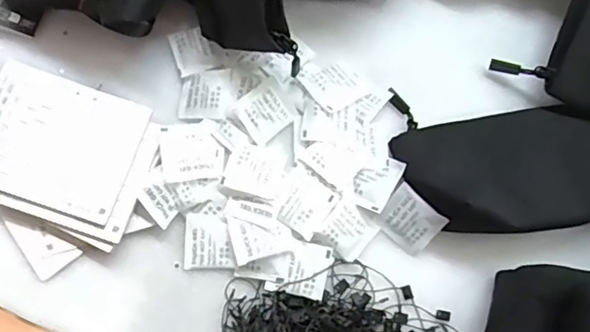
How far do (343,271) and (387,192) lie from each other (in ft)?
0.220

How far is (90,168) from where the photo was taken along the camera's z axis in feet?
1.255

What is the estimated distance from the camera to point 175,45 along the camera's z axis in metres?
0.425

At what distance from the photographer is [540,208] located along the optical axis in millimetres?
384

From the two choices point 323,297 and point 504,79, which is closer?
point 323,297

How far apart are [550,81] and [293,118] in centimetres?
20.3

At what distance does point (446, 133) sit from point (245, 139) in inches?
6.18

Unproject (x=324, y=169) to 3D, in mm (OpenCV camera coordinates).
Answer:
(22, 3, 396)

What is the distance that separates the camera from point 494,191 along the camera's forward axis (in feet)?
1.275

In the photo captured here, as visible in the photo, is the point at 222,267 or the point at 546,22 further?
the point at 546,22

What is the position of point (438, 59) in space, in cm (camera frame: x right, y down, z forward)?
(12.1, -9.0, 44.7)

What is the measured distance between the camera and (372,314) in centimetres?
38.9

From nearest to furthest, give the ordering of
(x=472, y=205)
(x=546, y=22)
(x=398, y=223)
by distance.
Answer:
(x=472, y=205) < (x=398, y=223) < (x=546, y=22)

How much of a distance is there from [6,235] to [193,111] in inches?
6.50

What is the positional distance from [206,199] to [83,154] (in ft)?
0.310

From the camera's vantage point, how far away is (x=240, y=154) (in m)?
0.401

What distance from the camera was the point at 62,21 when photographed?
425 millimetres

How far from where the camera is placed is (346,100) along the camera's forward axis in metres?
0.415

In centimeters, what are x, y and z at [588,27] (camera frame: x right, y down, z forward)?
(21.8, -10.3, 39.2)

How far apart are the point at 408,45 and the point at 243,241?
21.6cm

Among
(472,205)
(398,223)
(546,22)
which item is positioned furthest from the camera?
(546,22)

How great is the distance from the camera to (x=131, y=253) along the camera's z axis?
0.392 meters
